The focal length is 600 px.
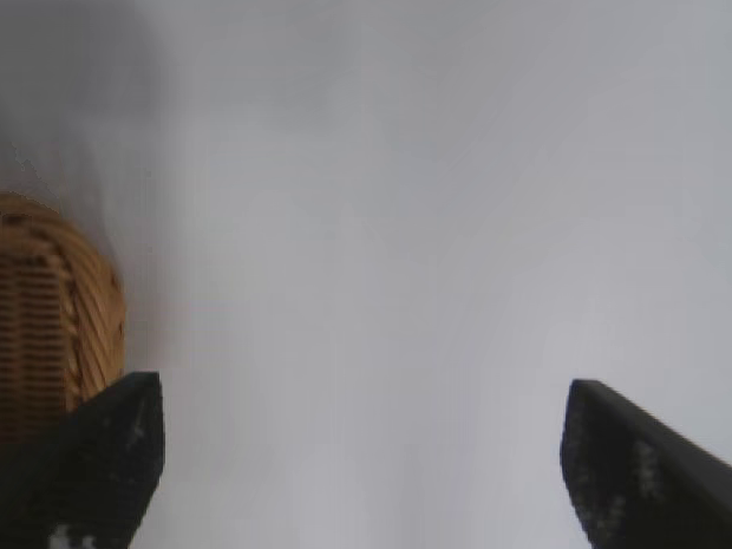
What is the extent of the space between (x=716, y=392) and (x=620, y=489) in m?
0.228

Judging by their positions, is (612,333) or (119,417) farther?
(612,333)

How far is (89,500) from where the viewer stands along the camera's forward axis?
9.2cm

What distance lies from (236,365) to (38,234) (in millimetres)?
117

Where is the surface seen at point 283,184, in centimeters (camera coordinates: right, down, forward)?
(-4.0, -4.4, 29.3)

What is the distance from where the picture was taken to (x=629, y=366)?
0.957 feet

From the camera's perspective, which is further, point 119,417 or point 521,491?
point 521,491

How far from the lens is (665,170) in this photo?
28.1 cm

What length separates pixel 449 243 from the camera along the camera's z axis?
29.2cm

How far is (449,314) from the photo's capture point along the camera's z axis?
0.969ft

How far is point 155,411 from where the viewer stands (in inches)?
4.59

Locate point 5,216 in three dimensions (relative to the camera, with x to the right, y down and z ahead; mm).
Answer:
(-127, -21, 216)

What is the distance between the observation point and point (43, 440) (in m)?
0.089

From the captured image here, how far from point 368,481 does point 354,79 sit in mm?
196

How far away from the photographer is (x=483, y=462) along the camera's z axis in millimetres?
302

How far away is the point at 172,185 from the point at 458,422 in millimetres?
181

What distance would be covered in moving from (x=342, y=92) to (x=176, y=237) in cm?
10.7

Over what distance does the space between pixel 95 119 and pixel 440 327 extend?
0.195 m

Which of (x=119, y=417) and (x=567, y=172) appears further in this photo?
(x=567, y=172)

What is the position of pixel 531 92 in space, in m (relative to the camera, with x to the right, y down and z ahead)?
(0.077, -0.084, 0.280)

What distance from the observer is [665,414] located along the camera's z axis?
29.3 cm
